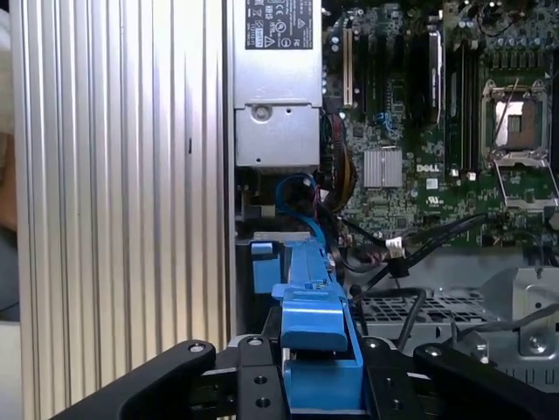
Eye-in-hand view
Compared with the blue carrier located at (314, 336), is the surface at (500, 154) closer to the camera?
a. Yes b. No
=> b.
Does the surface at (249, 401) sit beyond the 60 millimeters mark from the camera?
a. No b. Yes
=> b.
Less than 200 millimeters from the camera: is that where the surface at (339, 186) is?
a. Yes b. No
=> b.
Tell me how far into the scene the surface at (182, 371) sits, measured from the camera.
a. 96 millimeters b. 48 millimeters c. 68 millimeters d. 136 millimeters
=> a.
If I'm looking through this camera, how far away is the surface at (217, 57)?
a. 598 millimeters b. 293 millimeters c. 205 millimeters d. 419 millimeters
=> d.
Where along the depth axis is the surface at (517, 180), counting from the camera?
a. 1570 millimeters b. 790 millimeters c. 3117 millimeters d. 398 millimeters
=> d.
